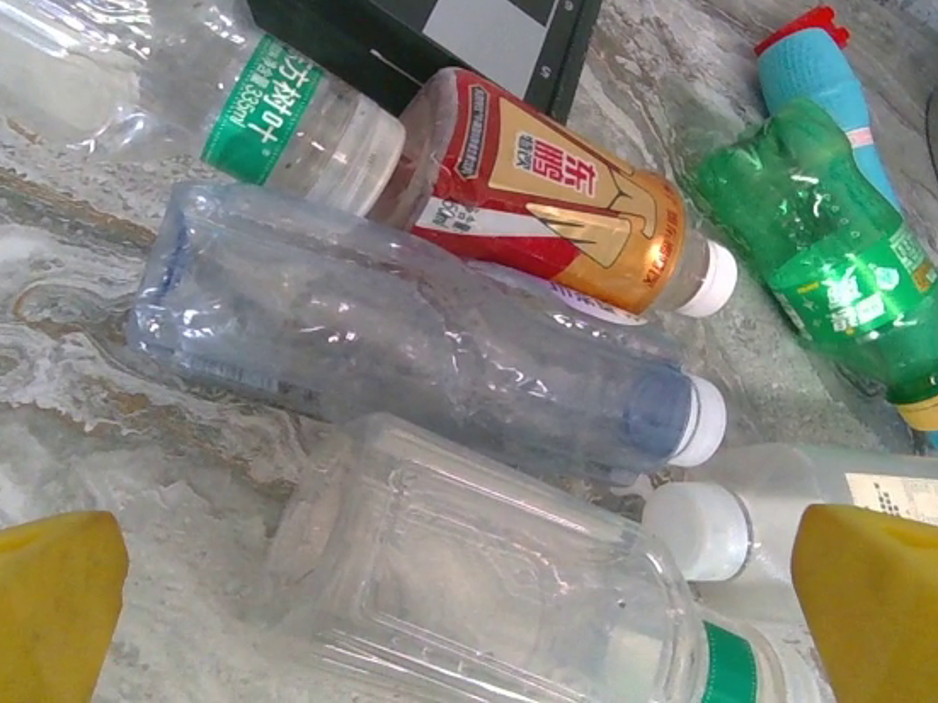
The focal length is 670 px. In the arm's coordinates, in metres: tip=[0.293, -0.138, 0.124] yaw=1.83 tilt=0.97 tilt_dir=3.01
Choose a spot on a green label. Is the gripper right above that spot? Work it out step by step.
Green label: pixel (254, 131)
Going straight down, the gripper lands at: (321, 560)
Offset right in the picture: about -0.025 m
Offset up in the picture: about 0.105 m
Picture right, in the arm's axes = (cos(yaw), sin(yaw)) = (cos(1.83), sin(1.83)) = (-0.256, 0.967)
Picture up, in the arm's axes = (-sin(yaw), cos(yaw)) = (-0.967, -0.256)
Move = offset right * picture right + offset up * picture up = -0.025 * (-0.256, 0.967) + 0.105 * (-0.967, -0.256) = (-0.095, -0.051) m
Target = tip + move = (0.293, -0.138) + (-0.095, -0.051) = (0.198, -0.189) m
Distance to move = sqrt((-0.095)^2 + (-0.051)^2) = 0.108 m
Lined up (within 0.02 m)? 0.108 >= 0.02, so no
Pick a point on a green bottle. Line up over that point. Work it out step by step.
Green bottle: pixel (855, 281)
Going straight down, the gripper lands at: (321, 560)
Offset right in the picture: about 0.223 m
Offset up in the picture: about 0.114 m
Picture right, in the arm's axes = (cos(yaw), sin(yaw)) = (cos(1.83), sin(1.83)) = (-0.256, 0.967)
Picture up, in the arm's axes = (-sin(yaw), cos(yaw)) = (-0.967, -0.256)
Move = offset right * picture right + offset up * picture up = 0.223 * (-0.256, 0.967) + 0.114 * (-0.967, -0.256) = (-0.167, 0.186) m
Target = tip + move = (0.293, -0.138) + (-0.167, 0.186) = (0.126, 0.048) m
Distance to move = sqrt((-0.167)^2 + 0.186^2) = 0.250 m
Lined up already (within 0.02 m)? 0.250 >= 0.02, so no
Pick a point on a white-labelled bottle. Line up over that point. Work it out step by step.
White-labelled bottle: pixel (727, 523)
Going straight down, the gripper lands at: (321, 560)
Offset right in the picture: about 0.131 m
Offset up in the picture: about 0.014 m
Picture right, in the arm's axes = (cos(yaw), sin(yaw)) = (cos(1.83), sin(1.83)) = (-0.256, 0.967)
Picture up, in the arm's axes = (-sin(yaw), cos(yaw)) = (-0.967, -0.256)
Move = offset right * picture right + offset up * picture up = 0.131 * (-0.256, 0.967) + 0.014 * (-0.967, -0.256) = (-0.047, 0.123) m
Target = tip + move = (0.293, -0.138) + (-0.047, 0.123) = (0.246, -0.015) m
Distance to move = sqrt((-0.047)^2 + 0.123^2) = 0.132 m
Lined up already (within 0.02 m)? 0.132 >= 0.02, so no
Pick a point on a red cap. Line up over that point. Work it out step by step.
Red cap: pixel (817, 12)
Going straight down, the gripper lands at: (321, 560)
Offset right in the picture: about 0.292 m
Offset up in the picture: about 0.319 m
Picture right, in the arm's axes = (cos(yaw), sin(yaw)) = (cos(1.83), sin(1.83)) = (-0.256, 0.967)
Picture up, in the arm's axes = (-sin(yaw), cos(yaw)) = (-0.967, -0.256)
Move = offset right * picture right + offset up * picture up = 0.292 * (-0.256, 0.967) + 0.319 * (-0.967, -0.256) = (-0.383, 0.201) m
Target = tip + move = (0.293, -0.138) + (-0.383, 0.201) = (-0.090, 0.063) m
Distance to move = sqrt((-0.383)^2 + 0.201^2) = 0.433 m
Lined up already (within 0.02 m)? 0.433 >= 0.02, so no
